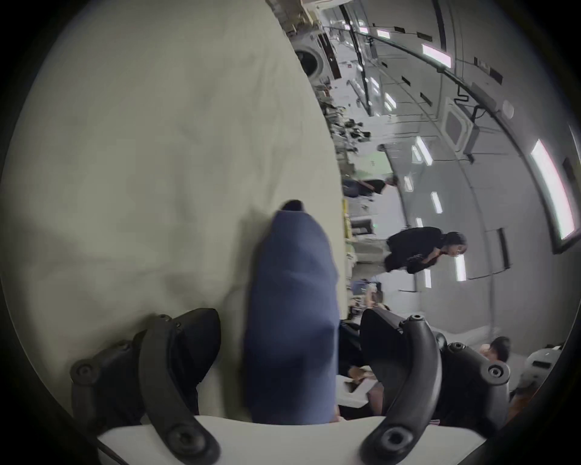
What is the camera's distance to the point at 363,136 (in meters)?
4.271

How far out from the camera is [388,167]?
4.906 meters

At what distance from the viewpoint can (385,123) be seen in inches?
212.82

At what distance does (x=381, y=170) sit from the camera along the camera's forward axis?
4.959 metres

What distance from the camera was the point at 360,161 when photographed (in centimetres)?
535.1
